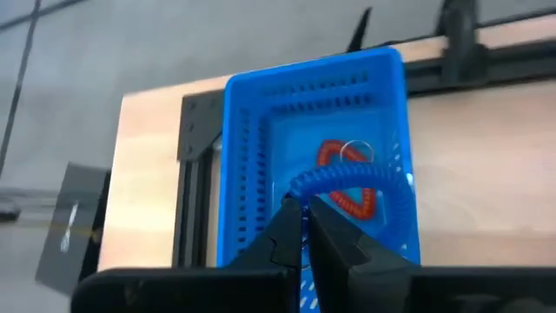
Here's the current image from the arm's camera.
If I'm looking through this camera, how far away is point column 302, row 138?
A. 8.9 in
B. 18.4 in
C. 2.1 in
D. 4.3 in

A

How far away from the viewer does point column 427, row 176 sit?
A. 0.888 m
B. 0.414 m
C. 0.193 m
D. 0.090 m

C

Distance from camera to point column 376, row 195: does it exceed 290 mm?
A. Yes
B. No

B

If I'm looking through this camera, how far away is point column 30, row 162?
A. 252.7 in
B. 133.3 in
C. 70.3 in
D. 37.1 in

C

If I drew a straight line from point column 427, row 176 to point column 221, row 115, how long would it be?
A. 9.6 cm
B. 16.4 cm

B

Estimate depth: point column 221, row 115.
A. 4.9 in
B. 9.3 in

B

